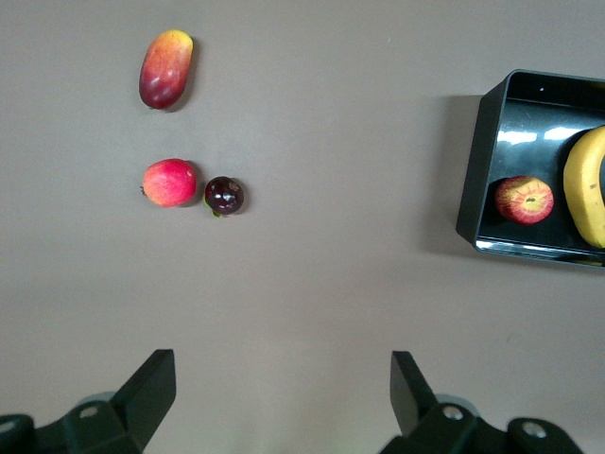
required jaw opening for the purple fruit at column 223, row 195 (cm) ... 5.9
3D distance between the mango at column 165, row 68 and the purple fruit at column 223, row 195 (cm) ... 20.4
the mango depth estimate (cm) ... 53.8
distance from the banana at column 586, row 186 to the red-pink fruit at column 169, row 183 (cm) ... 62.0
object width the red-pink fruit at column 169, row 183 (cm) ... 7.7
